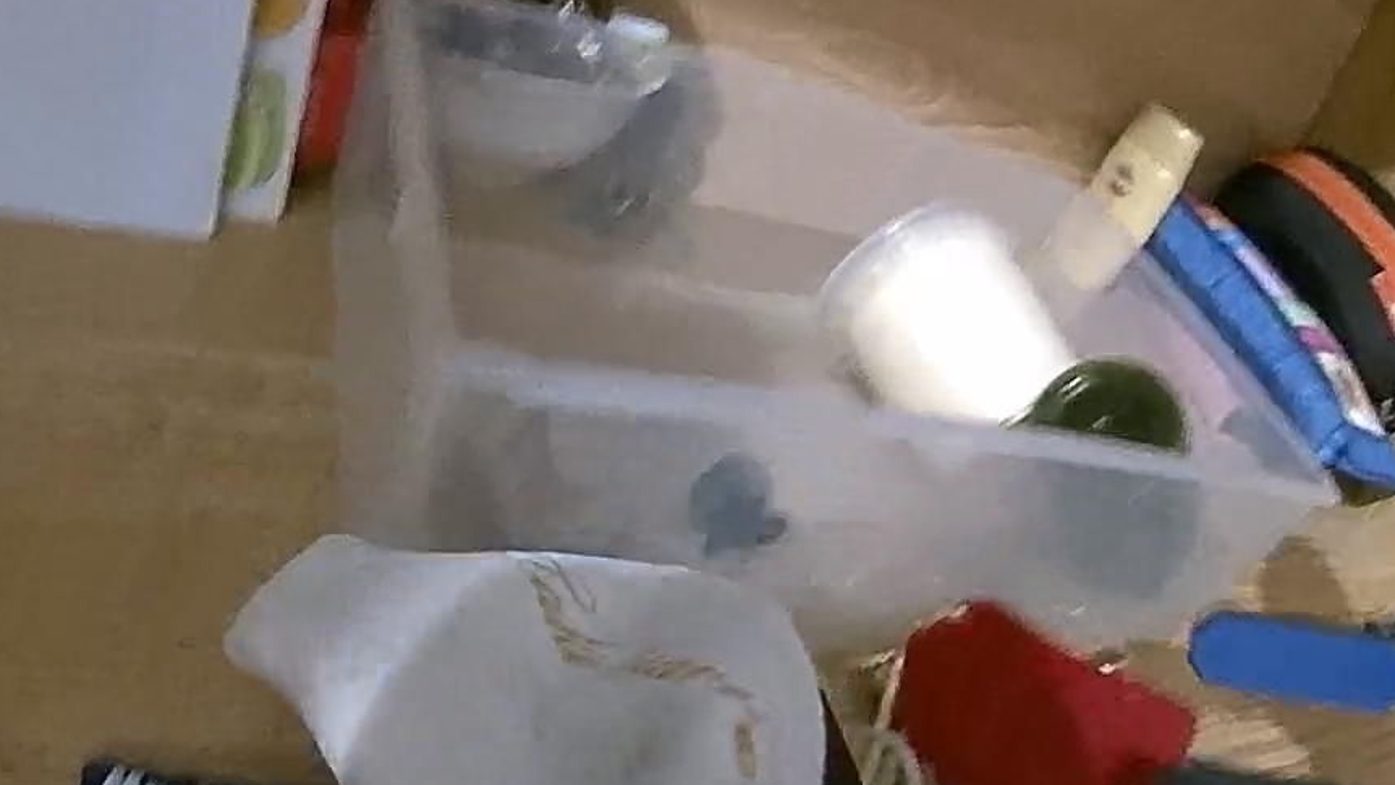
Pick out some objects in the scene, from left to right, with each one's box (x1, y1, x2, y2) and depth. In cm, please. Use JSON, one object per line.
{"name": "white cylindrical container", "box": [819, 204, 1076, 426], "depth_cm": 25.5}
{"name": "white cylindrical container", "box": [1041, 105, 1201, 295], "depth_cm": 31.5}

